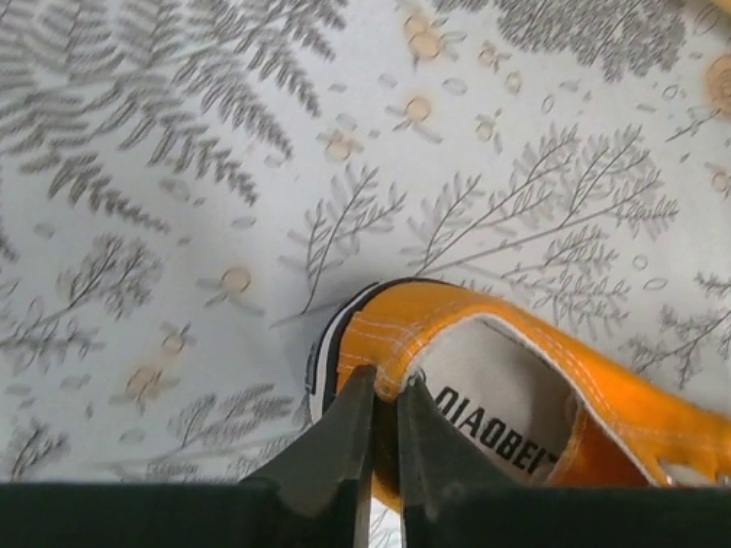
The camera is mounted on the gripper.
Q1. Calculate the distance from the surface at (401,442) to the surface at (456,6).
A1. 0.177 m

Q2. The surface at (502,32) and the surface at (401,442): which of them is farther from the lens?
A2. The surface at (502,32)

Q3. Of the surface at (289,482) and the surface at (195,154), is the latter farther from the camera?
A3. Yes

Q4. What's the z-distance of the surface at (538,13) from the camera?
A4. 0.220 m

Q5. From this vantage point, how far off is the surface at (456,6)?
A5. 0.212 m

